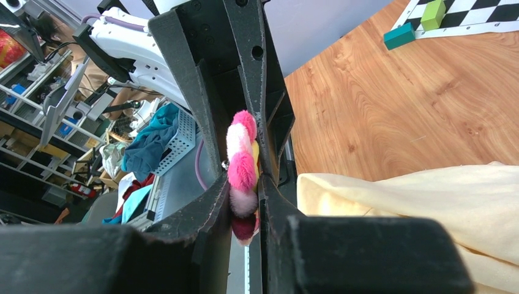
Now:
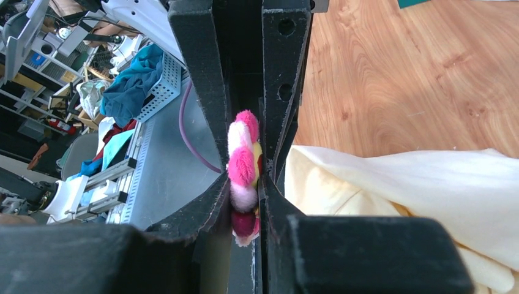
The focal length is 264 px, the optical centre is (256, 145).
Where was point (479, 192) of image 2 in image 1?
[485, 197]
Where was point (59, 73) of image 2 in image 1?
[83, 140]
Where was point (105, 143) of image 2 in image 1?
[125, 199]
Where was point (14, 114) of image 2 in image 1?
[40, 182]
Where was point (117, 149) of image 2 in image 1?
[136, 204]
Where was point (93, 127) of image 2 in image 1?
[113, 186]
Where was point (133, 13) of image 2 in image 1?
[153, 78]
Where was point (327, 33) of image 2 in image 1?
[326, 78]
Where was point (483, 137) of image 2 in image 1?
[487, 152]
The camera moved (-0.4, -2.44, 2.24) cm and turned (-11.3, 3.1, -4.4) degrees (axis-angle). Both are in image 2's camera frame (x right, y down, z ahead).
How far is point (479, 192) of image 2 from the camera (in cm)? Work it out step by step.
Match in image 1: (485, 197)
Lens distortion: small
With the camera's turn undone = (485, 197) rotated by (11.3, -3.1, 4.4) degrees = (454, 159)
Parallax in y = 159 - 192 = -33 px
Pixels from centre = 159 - 145 = 14 px
Depth = (focal length * move down - pixels from centre * move ahead) / parallax = (264 * (-2.44) - 14 * 2.24) / (-33) = (-644.16 - 31.36) / (-33) = -675.52 / (-33) = 20.5 cm
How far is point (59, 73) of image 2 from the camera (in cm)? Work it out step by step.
Match in image 1: (83, 140)
Lens distortion: small
With the camera's turn undone = (83, 140) rotated by (11.3, -3.1, 4.4) degrees = (59, 71)
Parallax in y = 71 - 73 = -2 px, too small to triangulate
Estimated depth ≈ 377.8 cm
